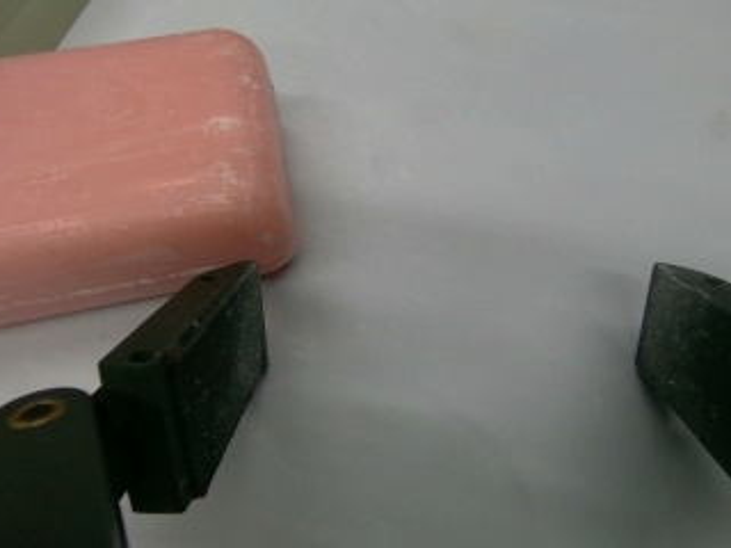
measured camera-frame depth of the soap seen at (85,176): 9.2 cm
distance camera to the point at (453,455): 9.5 cm
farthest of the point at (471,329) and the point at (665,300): the point at (471,329)
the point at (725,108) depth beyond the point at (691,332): 5.4 cm
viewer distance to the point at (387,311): 10.9 cm
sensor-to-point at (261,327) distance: 9.3 cm
